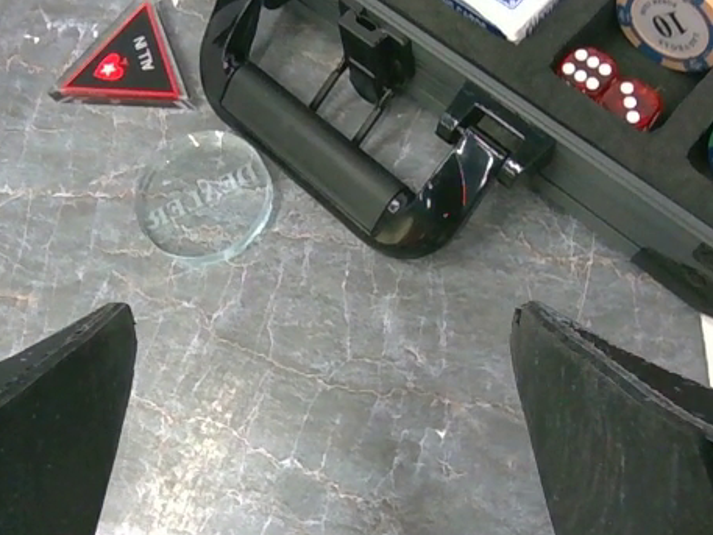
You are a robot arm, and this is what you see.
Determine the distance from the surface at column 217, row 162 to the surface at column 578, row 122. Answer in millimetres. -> 145
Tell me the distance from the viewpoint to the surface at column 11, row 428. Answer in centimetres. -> 9.0
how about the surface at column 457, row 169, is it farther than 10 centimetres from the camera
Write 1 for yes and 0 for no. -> 1
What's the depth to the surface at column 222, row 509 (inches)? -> 9.5
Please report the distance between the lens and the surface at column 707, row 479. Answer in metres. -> 0.075
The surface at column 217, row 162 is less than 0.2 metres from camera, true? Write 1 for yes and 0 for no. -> 0
